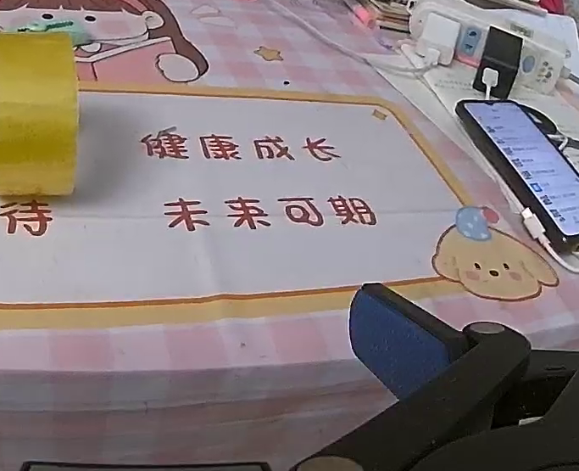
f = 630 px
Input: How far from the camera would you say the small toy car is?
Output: I don't see a small toy car.
Input: Work out how far the point at (437,191) is from the yellow tape roll at (32,114).
Output: about 284 millimetres
